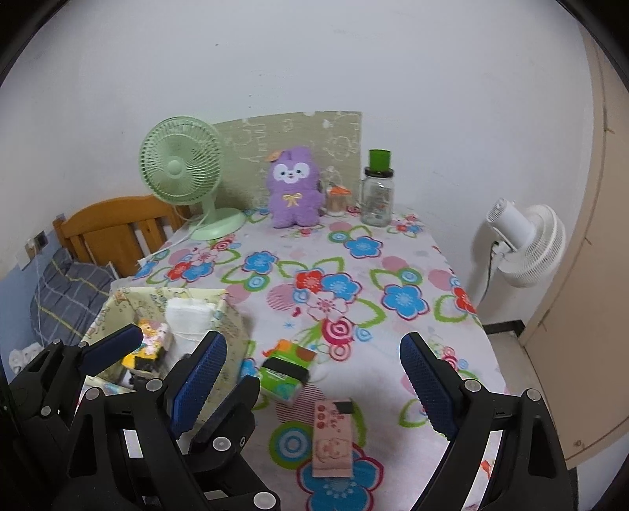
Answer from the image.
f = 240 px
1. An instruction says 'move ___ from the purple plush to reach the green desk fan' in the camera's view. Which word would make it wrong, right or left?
right
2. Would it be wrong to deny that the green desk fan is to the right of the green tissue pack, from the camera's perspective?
no
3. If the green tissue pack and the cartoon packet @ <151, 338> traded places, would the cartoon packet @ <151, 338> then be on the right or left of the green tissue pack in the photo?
right
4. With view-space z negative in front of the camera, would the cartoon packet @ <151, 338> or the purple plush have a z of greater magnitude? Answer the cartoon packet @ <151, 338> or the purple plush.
the purple plush
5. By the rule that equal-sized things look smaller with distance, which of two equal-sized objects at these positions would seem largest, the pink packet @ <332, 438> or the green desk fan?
the pink packet
